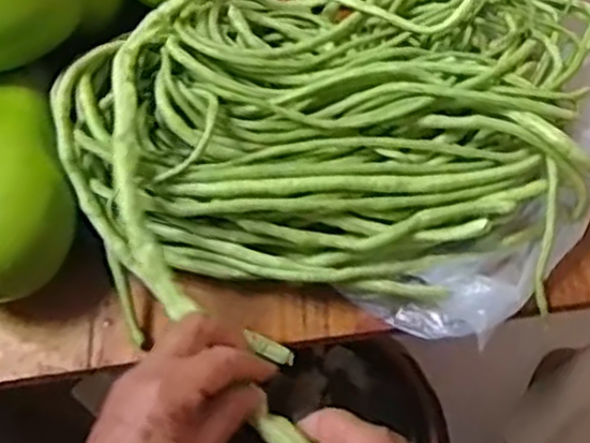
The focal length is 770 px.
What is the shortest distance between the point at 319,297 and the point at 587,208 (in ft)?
0.676

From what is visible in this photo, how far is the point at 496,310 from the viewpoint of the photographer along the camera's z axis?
1.668ft

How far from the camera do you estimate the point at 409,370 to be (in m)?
0.803

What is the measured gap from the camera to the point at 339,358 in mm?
850

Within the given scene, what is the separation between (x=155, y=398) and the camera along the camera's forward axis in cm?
40.3

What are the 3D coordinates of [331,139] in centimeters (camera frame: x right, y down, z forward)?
(2.8, -5.9, 55.4)

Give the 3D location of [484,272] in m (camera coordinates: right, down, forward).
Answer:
(0.137, 0.037, 0.543)

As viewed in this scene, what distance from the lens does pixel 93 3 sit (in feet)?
1.952

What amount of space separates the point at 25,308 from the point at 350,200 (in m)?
0.230

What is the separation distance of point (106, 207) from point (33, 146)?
62mm

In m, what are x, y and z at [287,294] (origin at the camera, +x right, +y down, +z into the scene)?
(-0.002, 0.051, 0.565)

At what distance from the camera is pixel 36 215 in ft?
1.727

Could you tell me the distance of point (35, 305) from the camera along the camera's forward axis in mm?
561

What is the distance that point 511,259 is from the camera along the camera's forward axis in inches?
21.79

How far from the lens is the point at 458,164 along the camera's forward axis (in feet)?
1.789

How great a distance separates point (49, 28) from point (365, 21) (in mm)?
242

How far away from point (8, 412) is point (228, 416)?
242mm

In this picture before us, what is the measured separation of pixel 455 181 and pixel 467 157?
0.028m
